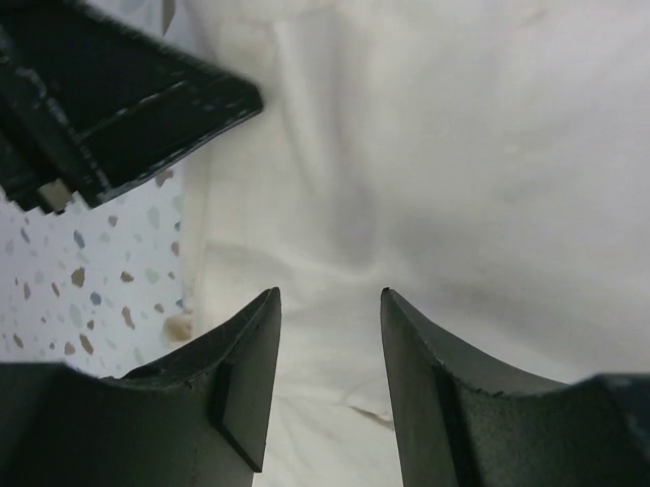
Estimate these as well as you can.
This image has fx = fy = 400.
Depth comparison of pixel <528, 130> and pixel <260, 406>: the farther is pixel <528, 130>.
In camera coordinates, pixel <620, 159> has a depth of 14.4 cm.
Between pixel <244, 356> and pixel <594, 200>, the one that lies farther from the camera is pixel <594, 200>.
